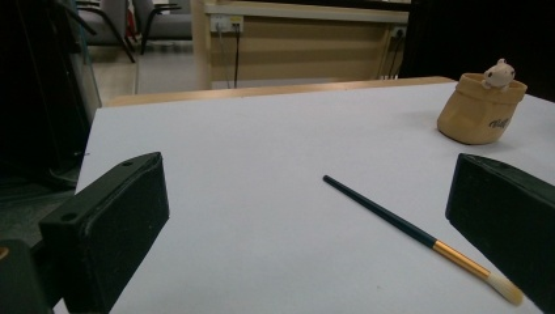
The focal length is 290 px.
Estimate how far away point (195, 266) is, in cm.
18.1
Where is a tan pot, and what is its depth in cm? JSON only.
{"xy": [479, 110], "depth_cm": 34.7}
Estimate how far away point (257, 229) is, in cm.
21.3
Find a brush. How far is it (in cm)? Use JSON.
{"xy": [419, 236], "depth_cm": 21.5}
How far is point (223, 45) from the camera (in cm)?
155.7
